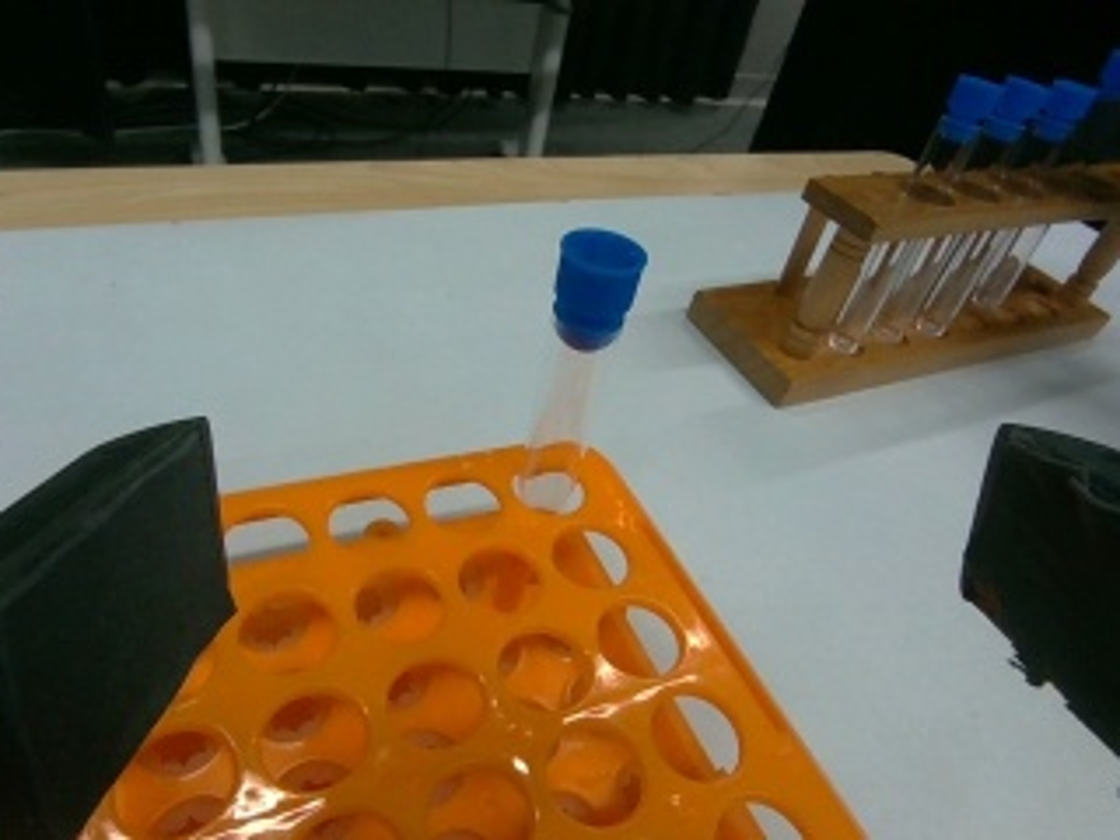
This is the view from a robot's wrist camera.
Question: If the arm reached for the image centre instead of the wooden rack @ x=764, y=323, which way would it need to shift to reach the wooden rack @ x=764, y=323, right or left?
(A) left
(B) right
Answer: B

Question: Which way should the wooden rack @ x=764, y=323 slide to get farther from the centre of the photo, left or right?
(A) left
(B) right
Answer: B

